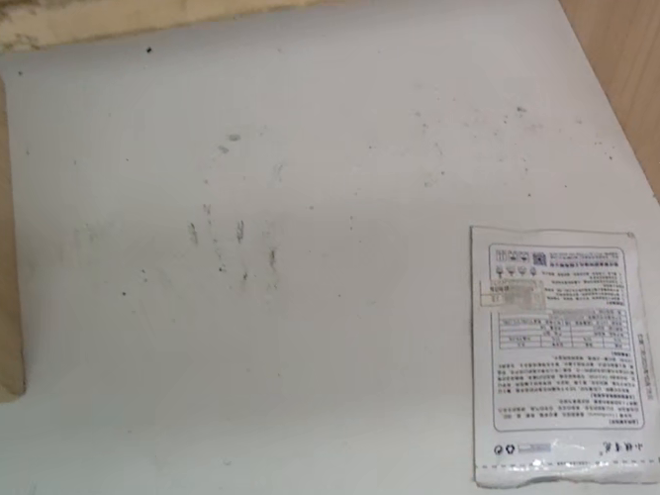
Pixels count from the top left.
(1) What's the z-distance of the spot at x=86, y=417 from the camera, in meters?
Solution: About 0.378 meters
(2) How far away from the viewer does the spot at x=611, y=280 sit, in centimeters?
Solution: About 37.4 centimeters
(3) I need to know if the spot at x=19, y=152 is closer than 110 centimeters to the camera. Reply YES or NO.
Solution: YES
